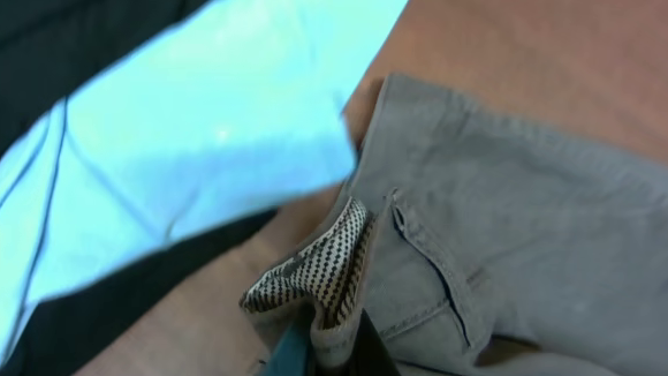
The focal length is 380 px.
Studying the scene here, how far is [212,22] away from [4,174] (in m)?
0.145

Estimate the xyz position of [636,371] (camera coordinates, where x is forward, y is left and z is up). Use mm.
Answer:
(220, -181, -110)

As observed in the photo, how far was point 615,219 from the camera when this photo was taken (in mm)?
232

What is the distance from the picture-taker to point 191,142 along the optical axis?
0.216 metres

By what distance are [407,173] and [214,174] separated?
0.376ft

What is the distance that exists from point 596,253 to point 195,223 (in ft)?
0.798

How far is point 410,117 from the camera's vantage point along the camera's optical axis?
23.3 cm

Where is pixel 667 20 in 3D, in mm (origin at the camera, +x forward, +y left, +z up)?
(256, -229, 115)

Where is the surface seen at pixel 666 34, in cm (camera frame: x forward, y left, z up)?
(25.5, -22.8, 10.5)

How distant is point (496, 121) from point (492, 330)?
0.127 metres

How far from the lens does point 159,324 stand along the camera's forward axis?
8.66 inches

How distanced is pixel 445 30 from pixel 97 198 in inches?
9.41

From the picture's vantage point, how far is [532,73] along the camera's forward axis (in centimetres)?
24.8

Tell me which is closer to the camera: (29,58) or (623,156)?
(29,58)

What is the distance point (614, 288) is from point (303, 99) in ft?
0.730

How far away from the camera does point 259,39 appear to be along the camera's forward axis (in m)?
0.232

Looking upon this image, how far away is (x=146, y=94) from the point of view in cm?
21.8

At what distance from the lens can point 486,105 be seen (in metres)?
0.243

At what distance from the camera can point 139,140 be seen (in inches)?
8.42

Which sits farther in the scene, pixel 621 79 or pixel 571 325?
pixel 621 79

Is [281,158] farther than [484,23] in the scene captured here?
No
